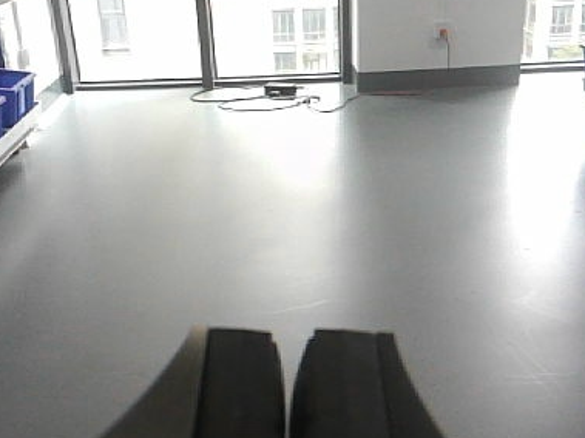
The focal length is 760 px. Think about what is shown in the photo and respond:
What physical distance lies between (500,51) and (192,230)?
93.71 inches

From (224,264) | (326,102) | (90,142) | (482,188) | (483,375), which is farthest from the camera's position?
(326,102)

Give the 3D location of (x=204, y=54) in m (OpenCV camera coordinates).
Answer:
(-0.510, -0.952, 4.394)

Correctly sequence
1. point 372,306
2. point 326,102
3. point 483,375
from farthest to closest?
1. point 326,102
2. point 372,306
3. point 483,375

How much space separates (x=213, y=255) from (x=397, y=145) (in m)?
1.253

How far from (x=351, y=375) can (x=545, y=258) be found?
2.220 metres

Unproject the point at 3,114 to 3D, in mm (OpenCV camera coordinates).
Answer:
(-1123, -405, 2940)

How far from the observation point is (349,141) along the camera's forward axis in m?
3.360

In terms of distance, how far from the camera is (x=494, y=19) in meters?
4.086

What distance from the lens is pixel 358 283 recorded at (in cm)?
211.5

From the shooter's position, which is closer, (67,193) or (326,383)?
(326,383)

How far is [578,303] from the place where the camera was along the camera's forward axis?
1960 mm

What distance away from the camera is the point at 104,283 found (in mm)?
2177

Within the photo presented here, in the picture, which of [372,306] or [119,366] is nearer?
[119,366]

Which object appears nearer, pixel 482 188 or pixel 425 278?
pixel 425 278

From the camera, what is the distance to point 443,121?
358.2 centimetres

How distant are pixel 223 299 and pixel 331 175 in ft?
3.459

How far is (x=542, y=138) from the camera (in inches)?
128.92

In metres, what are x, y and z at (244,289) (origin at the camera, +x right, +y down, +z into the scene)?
(-0.133, 0.195, 2.103)

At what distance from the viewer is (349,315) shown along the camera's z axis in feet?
6.404

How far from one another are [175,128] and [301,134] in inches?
25.37

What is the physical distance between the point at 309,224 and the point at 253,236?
199 mm

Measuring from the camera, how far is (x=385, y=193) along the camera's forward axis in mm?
2741
